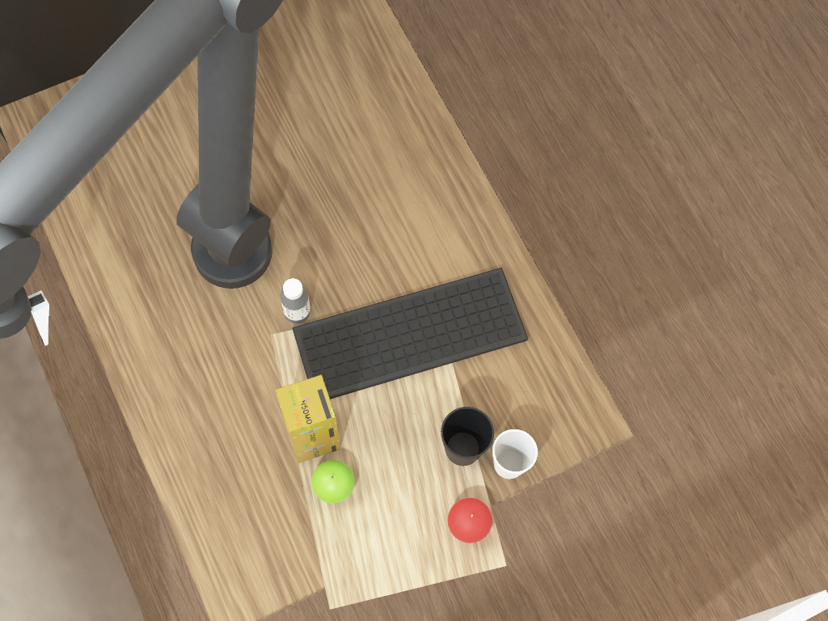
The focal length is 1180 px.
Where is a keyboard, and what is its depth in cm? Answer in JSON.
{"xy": [411, 333], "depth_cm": 189.7}
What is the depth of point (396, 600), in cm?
266.4
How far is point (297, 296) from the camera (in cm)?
182.3
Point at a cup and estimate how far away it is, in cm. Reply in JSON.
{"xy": [513, 453], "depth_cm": 184.5}
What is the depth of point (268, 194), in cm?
199.2
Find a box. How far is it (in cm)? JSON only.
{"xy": [309, 418], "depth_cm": 165.5}
